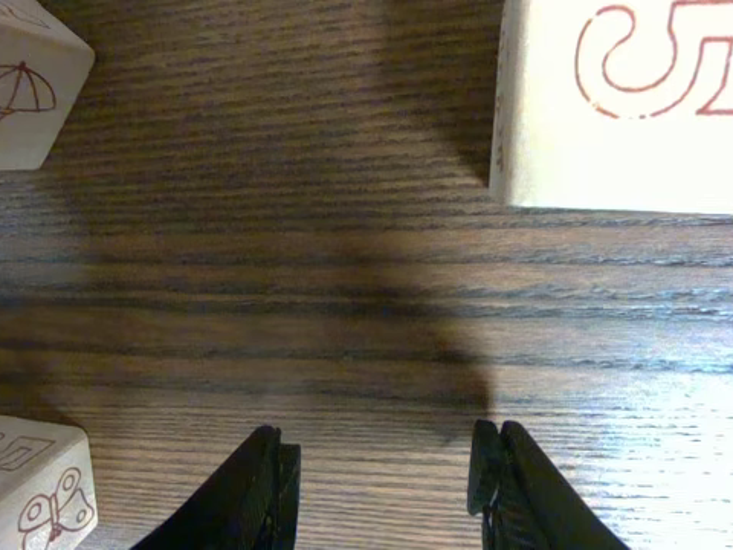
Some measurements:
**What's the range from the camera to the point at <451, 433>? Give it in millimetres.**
Its depth is about 108 mm.

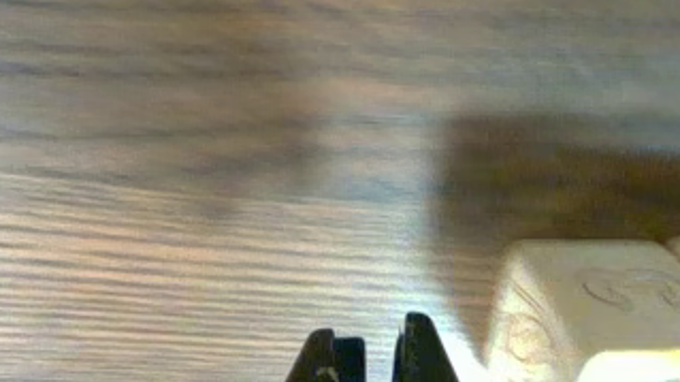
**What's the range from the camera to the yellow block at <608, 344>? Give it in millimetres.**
Its depth is about 93 mm.

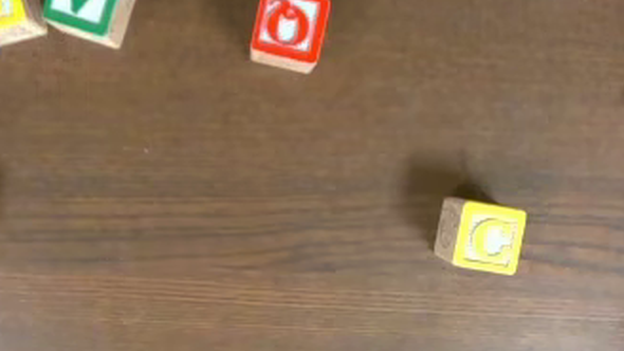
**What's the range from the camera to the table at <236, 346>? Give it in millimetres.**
Its depth is about 309 mm.

